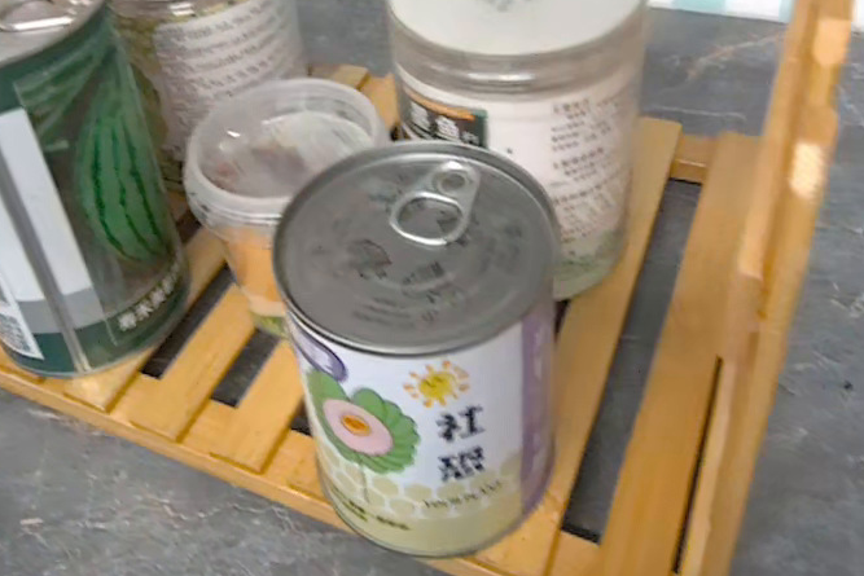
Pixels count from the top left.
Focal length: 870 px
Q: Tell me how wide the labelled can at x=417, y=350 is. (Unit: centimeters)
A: 6.5
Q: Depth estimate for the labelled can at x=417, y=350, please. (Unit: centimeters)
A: 20.1
